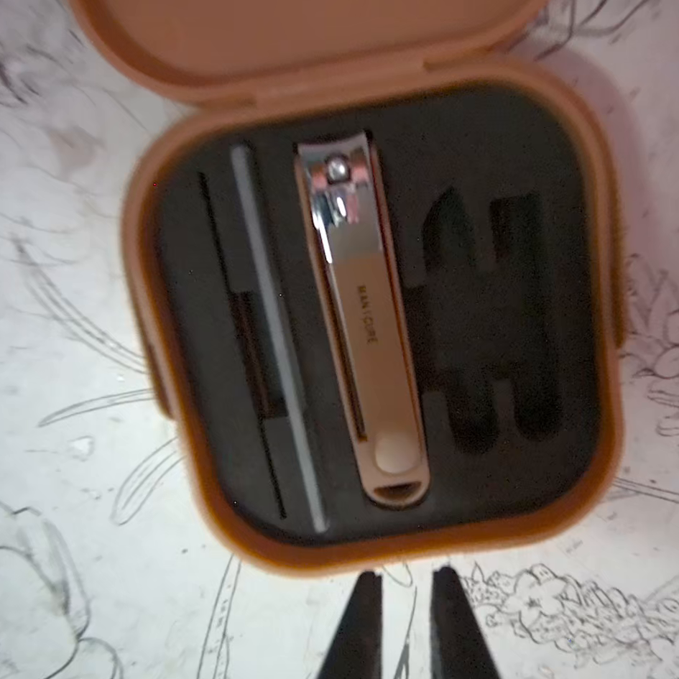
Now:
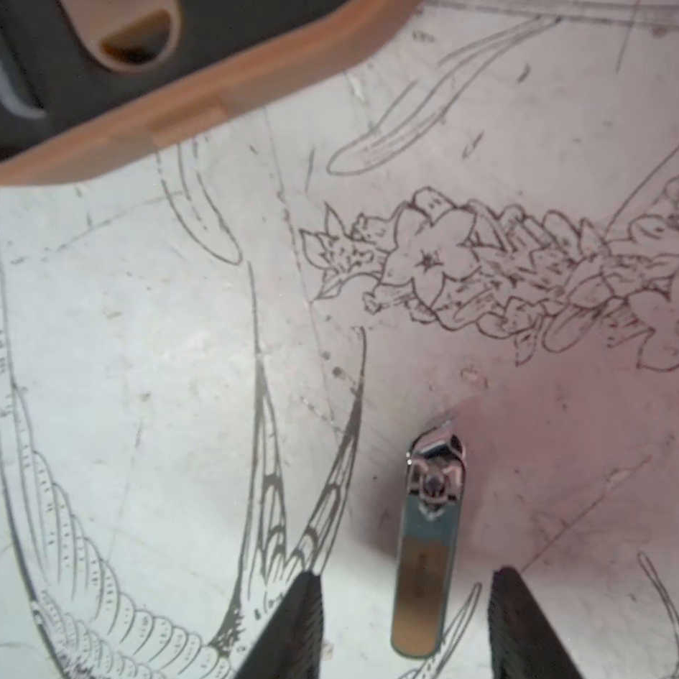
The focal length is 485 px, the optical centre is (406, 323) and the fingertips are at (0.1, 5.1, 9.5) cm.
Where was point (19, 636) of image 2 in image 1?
out of view
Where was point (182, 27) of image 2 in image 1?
[428, 489]
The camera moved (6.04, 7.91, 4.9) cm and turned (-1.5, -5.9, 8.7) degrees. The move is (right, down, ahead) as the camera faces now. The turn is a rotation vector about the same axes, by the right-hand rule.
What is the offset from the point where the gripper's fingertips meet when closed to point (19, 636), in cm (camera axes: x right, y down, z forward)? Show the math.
In image 1: out of view, so can't triangulate
Estimated depth ≈ 12.3 cm
Right of the camera ≈ -9.9 cm
Down from the camera ≈ 7.5 cm
Offset = (right, down, depth) - fingertips = (-9.9, 7.5, 12.3) - (0.1, 5.1, 9.5) = (-10.0, 2.4, 2.8) cm
Between the fingers? no
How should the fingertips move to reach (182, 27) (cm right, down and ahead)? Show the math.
In image 1: (428, 489)
Lens distortion: small, but non-square pixels can throw off triangulation
Estimated depth ≈ 7.5 cm
Right of the camera ≈ -3.5 cm
Down from the camera ≈ -4.3 cm
Offset = (right, down, depth) - fingertips = (-3.5, -4.3, 7.5) - (0.1, 5.1, 9.5) = (-3.6, -9.4, -2.0) cm
Between the fingers? no
